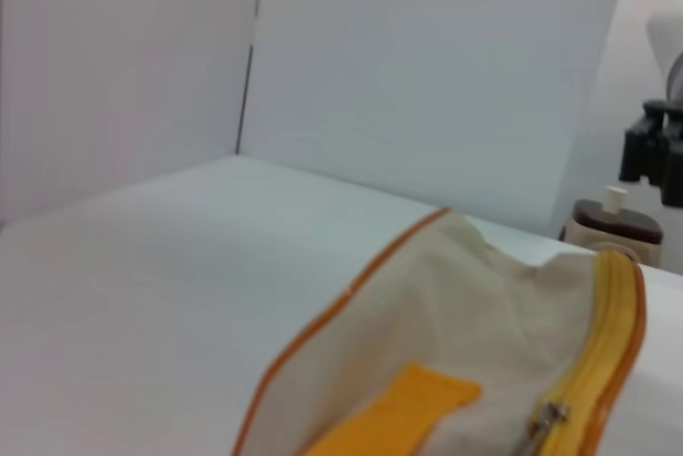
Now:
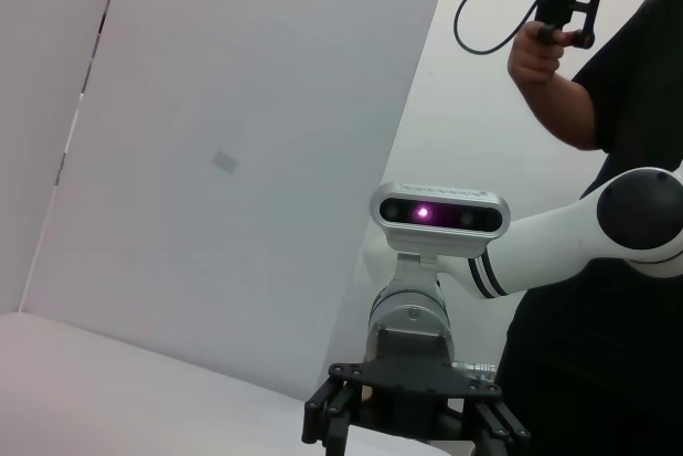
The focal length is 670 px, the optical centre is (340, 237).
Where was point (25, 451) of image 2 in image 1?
[266, 275]
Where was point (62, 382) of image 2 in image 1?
[288, 215]
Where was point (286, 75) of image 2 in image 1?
out of view
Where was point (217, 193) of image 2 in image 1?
[427, 5]
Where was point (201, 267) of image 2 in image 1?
[413, 94]
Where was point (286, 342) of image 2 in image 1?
[513, 171]
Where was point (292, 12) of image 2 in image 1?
out of view
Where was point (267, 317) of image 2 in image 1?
[490, 144]
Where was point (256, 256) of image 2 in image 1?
[475, 75]
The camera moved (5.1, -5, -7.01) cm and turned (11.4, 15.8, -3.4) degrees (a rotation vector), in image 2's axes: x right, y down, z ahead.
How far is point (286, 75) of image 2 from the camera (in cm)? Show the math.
Same point in image 1: out of view, so can't triangulate
Depth by eye ≈ 86.4 cm
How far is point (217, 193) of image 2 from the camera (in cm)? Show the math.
Same point in image 1: (427, 5)
Lens distortion: small
Without the rotation = (427, 5) rotated by (-11.4, -15.8, 3.4) degrees = (250, 147)
Disparity in y = 147 − 193 = -46 px
Pixels from centre = 147 − 237 = -90 px
Depth = (focal length × move down − pixels from centre × move ahead) ÷ disparity = (670 × (-5) − (-90) × (-7.01)) ÷ (-46) = (-3350 − 630.9) ÷ (-46) = -3980.9 ÷ (-46) = 86.5 cm
